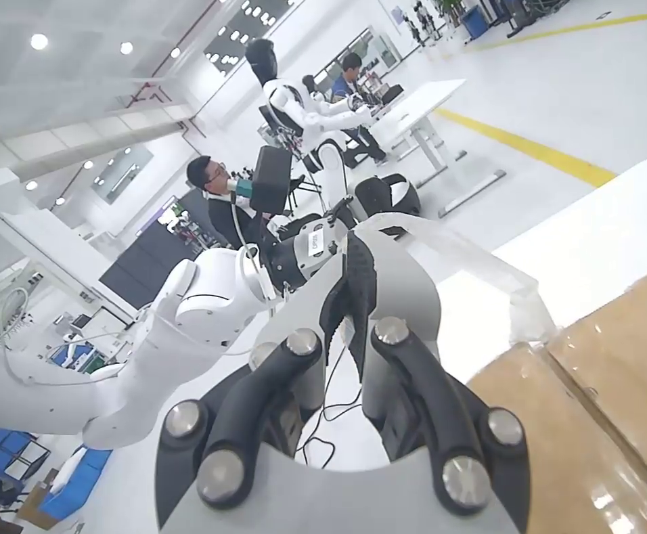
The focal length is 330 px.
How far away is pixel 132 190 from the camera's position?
247.60 inches

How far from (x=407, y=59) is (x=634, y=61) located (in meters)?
4.873

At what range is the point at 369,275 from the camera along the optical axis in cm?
10.3

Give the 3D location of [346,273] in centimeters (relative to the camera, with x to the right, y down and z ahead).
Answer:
(0.7, 0.3, 11.3)

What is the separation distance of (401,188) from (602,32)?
2.212 meters

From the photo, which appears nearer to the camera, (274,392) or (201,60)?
(274,392)

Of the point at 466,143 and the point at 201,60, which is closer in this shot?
the point at 466,143

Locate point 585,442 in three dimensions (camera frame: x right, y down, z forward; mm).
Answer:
(161, 110, 182)

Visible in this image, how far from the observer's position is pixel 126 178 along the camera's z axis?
20.587ft

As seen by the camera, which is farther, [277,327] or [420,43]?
[420,43]

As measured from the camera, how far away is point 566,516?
16.5cm

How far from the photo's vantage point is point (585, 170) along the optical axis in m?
1.409

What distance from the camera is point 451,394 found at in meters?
0.069

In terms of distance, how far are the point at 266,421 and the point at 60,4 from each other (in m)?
6.092

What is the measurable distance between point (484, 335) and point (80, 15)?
6292 mm

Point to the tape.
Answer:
[479,259]

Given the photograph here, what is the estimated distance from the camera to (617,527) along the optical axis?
0.476ft

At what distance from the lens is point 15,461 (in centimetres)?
390.0
